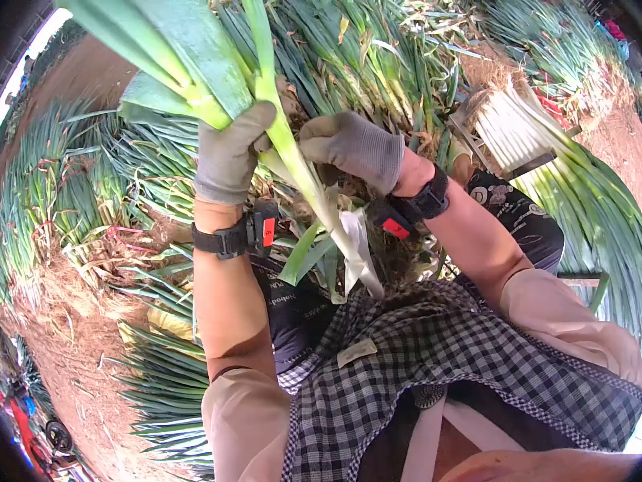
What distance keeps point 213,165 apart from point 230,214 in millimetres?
63

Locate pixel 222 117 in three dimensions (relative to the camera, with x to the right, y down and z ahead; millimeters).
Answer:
(-93, -113, 194)

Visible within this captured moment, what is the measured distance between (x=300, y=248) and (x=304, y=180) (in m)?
0.137

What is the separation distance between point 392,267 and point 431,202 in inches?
16.20

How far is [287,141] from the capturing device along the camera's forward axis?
23.0 centimetres

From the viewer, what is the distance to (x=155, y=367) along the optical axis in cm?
74.6

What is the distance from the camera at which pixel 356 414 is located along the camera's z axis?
17.5cm

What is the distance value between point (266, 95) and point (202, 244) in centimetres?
17.2

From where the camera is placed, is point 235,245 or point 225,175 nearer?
point 225,175

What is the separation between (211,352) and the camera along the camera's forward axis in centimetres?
27.2

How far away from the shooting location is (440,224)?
268mm

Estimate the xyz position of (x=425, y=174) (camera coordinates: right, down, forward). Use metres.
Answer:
(0.106, -0.068, 0.229)

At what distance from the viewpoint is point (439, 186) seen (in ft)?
0.776

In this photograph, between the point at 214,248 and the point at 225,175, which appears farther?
the point at 214,248

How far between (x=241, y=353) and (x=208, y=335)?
5.0 cm

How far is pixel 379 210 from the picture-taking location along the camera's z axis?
0.273 metres

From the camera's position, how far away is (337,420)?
0.572 feet

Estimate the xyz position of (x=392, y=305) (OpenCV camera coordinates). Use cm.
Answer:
(12.7, 11.5, 41.7)

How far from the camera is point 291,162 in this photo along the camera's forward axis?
24.3 centimetres

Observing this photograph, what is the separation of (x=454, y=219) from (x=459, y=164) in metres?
0.581

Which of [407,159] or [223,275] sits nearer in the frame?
[407,159]
